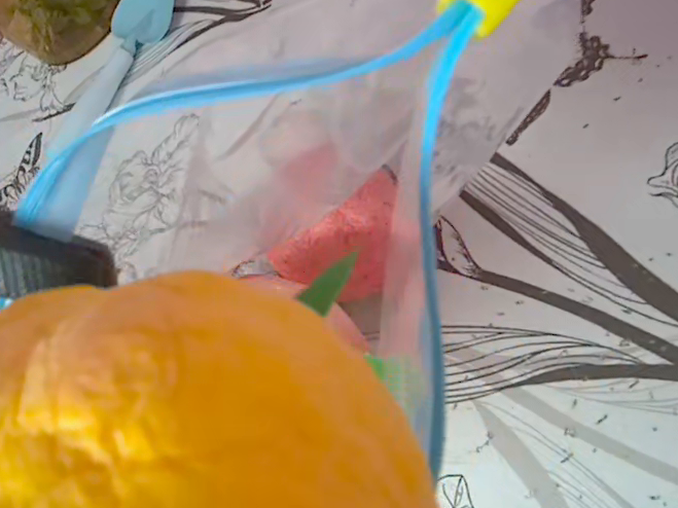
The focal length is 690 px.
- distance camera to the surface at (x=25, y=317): 6.7 cm.
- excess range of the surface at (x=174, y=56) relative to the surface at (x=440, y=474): 16.1 cm.
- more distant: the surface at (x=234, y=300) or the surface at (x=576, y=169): The surface at (x=576, y=169).
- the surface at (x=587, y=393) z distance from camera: 33.4 cm.
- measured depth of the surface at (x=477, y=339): 35.7 cm.
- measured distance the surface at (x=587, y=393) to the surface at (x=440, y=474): 6.9 cm.
